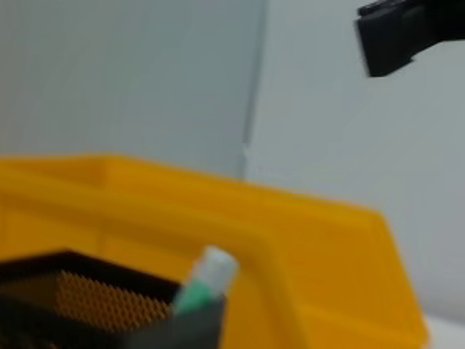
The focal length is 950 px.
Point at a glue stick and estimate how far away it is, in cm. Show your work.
Position in the image: (205, 277)
Edge pixels: (193, 310), (225, 252)
Span in pixels = sqrt((225 - 193)**2 + (310 - 252)**2) = 66 px
Physical span ~ 2.2 cm
Distance = focal length * physical span / span in pixels = 950 * 2.2 / 66 = 31.7 cm
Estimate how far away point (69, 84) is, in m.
0.70
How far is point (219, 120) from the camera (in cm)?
88.3
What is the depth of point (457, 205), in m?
0.84
